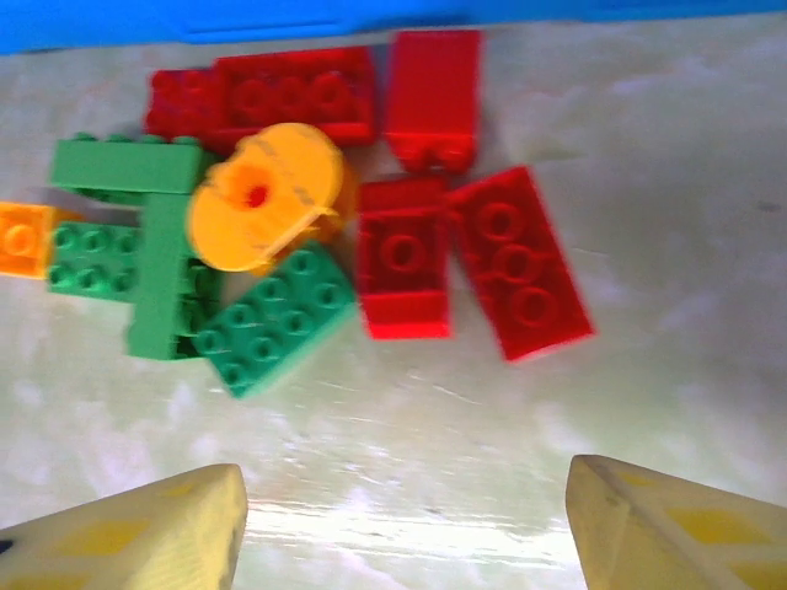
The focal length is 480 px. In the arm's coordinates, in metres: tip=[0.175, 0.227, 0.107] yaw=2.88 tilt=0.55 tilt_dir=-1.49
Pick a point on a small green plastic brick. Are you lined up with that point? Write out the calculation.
Small green plastic brick: at (296, 306)
Going straight down, the gripper lands at: (455, 408)
Error right in the picture ≈ -0.056 m
Error up in the picture ≈ 0.041 m
Picture right, in the arm's axes = (cos(yaw), sin(yaw)) = (cos(2.88), sin(2.88)) = (-0.966, 0.259)
Picture up, in the arm's axes = (-sin(yaw), cos(yaw)) = (-0.259, -0.966)
Move = error right * picture right + error up * picture up = -0.056 * (-0.966, 0.259) + 0.041 * (-0.259, -0.966) = (0.043, -0.054) m
New position = tip + move = (0.175, 0.227) + (0.043, -0.054) = (0.218, 0.173) m
Length of the move = sqrt(0.043^2 + (-0.054)^2) = 0.069 m
Lined up (within 0.02 m)? 0.069 >= 0.02, so no
